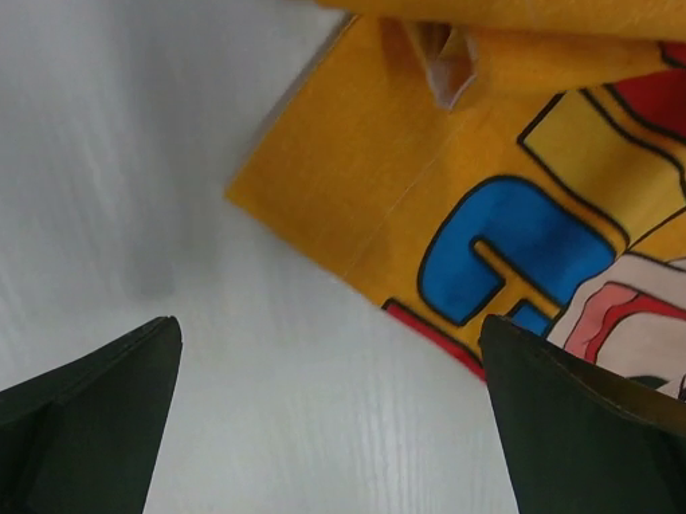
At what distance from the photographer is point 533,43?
0.13m

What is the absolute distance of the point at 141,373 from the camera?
12.0 centimetres

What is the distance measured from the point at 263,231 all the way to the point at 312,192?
0.02m

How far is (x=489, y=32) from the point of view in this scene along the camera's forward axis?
129 millimetres

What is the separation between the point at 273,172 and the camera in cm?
14.9

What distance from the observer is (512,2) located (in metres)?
0.12

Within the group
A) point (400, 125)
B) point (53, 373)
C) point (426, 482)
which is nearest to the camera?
point (53, 373)

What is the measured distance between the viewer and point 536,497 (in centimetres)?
11.0

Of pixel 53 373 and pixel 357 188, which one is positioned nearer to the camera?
pixel 53 373

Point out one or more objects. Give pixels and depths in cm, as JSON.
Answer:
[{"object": "placemat", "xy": [426, 208], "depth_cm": 16.8}]

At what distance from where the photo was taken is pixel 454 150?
164 mm

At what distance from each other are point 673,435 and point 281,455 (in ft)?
0.47

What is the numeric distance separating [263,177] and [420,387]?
0.328ft

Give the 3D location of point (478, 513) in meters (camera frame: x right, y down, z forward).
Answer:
(0.063, 0.120, 0.245)

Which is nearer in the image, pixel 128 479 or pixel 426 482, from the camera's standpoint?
pixel 128 479

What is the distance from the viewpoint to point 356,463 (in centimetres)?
20.1

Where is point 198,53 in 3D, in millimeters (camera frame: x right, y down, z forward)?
(-37, -52, 131)

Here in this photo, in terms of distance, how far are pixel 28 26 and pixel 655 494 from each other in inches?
5.91
